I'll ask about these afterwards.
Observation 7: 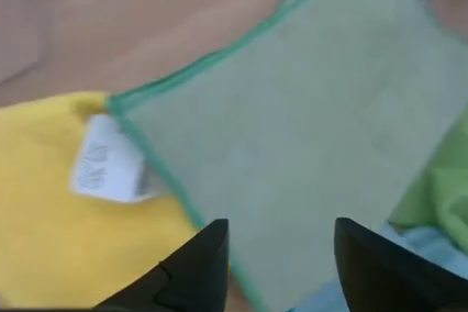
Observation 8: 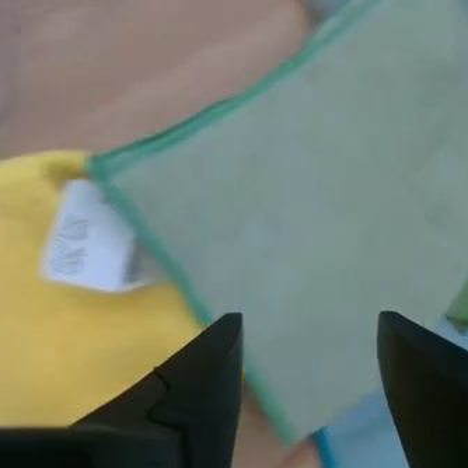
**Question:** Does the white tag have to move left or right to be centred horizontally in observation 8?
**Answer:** right

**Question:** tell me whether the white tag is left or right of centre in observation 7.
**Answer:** left

